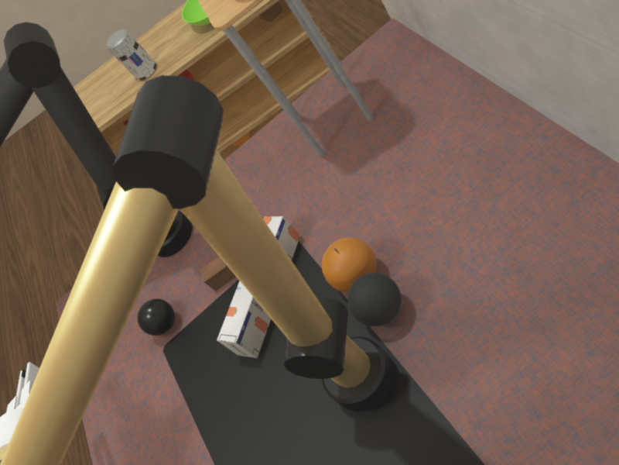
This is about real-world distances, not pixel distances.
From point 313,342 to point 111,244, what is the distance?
26.7 centimetres

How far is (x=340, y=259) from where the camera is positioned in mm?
827

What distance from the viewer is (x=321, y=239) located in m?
0.95

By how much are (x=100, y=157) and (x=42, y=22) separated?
103.96 inches

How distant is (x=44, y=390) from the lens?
52.7cm

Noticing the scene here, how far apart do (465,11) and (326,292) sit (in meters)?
0.42

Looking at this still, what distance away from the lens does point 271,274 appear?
0.56 m

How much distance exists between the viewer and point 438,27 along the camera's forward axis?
0.99 metres

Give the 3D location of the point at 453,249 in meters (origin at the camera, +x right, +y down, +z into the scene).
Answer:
(0.185, 0.021, 0.831)

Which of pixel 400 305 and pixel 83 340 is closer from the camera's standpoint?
pixel 83 340

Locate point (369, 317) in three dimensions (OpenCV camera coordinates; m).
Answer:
(0.072, 0.102, 0.782)

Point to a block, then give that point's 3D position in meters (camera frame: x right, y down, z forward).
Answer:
(217, 273), at (-0.139, 0.062, 0.979)

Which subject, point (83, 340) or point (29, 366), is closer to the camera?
point (83, 340)

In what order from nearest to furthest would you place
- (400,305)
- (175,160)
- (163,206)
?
1. (175,160)
2. (163,206)
3. (400,305)

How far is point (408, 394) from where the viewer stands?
29.67 inches

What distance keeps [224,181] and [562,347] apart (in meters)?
0.43

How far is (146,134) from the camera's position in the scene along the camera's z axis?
1.385 ft

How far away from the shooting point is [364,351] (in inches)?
30.43
